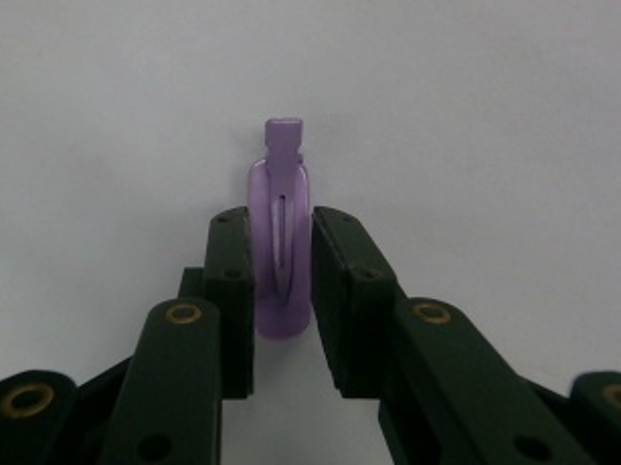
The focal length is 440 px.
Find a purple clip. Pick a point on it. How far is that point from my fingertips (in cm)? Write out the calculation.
Where the fingertips would meet: at (280, 247), depth ≈ 11.2 cm
Purple clip: at (280, 221), depth ≈ 9.3 cm
Forward = object depth - fingertip depth = 9.3 - 11.2 = -1.9 cm
Right of the fingertips ≈ -0.2 cm
Down from the fingertips ≈ -0.7 cm
Distance = √(forward² + right² + down²) = √((-1.9)² + (-0.2)² + (-0.7)²) = 2.0 cm
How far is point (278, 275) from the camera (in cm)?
9.3
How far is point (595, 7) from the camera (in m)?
0.114
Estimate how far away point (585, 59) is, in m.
0.114
